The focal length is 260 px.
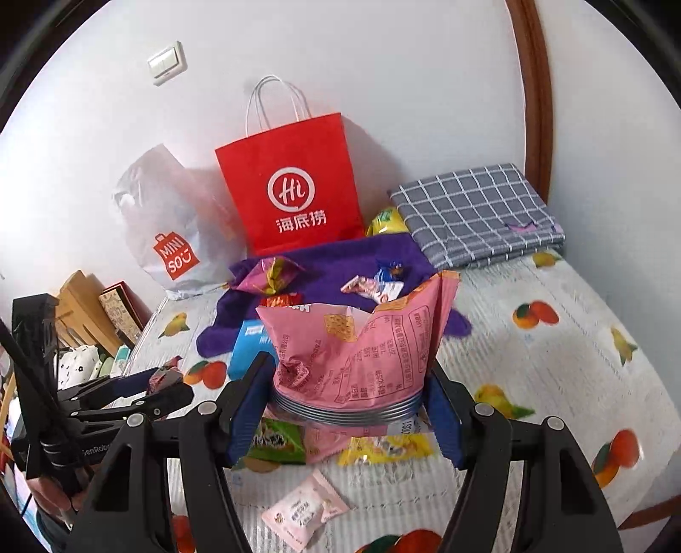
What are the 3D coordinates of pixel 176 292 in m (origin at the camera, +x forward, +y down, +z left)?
(0.512, 0.007, 0.388)

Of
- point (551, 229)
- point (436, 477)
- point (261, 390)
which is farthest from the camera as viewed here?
point (551, 229)

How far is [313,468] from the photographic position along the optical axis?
217 mm

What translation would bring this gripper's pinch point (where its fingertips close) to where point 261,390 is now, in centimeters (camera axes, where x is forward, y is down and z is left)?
(-4.1, 0.1, 3.2)

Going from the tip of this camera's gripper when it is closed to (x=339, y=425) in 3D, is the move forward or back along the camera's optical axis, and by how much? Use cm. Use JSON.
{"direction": "back", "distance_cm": 4.1}

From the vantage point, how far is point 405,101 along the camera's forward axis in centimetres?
42.7

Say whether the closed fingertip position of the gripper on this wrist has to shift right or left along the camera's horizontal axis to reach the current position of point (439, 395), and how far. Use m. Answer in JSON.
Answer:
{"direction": "right", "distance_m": 0.031}

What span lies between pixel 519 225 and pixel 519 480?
452mm

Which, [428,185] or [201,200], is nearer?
[201,200]

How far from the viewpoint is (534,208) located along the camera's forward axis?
0.45 meters

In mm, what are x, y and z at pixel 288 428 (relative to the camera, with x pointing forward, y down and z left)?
(233, 139, 57)

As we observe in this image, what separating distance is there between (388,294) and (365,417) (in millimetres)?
261

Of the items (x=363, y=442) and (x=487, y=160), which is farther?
(x=487, y=160)

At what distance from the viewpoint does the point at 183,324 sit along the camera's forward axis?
0.44m

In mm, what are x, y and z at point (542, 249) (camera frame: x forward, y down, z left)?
(409, -80, -388)

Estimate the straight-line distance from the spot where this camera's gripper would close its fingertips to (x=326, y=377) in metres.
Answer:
0.04

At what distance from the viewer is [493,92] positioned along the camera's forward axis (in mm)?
397

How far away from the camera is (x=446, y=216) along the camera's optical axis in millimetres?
467

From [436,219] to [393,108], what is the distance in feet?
0.82

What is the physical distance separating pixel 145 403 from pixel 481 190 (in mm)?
629

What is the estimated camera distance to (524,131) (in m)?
0.45

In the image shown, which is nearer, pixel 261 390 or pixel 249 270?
pixel 261 390

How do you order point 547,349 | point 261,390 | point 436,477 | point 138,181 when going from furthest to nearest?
1. point 138,181
2. point 547,349
3. point 436,477
4. point 261,390

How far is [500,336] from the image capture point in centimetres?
29.5

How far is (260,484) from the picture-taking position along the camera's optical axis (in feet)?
0.67

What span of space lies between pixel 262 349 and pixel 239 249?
11.95 inches

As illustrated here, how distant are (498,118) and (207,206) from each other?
67.0 centimetres
